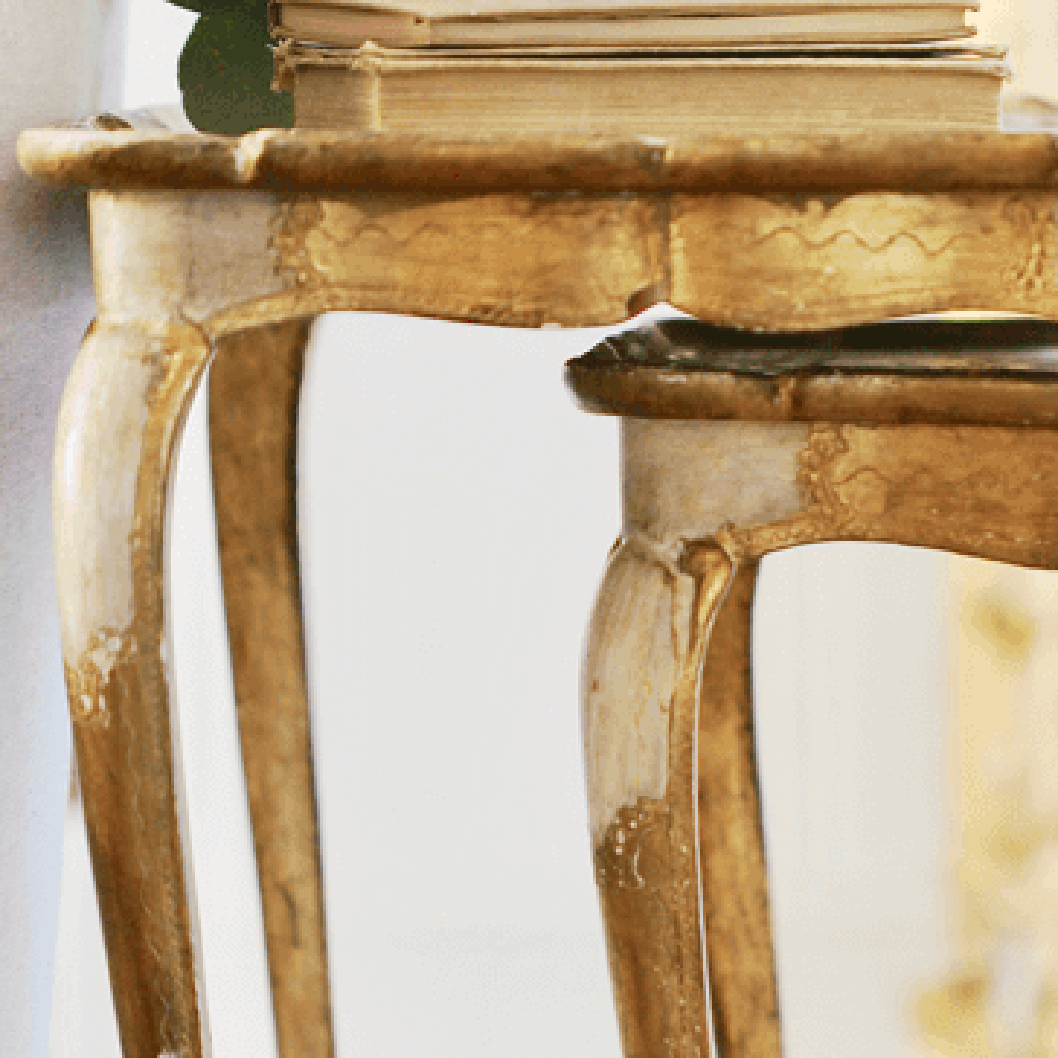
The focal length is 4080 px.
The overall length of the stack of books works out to 18.7 cm.
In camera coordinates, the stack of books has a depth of 105.0 cm.
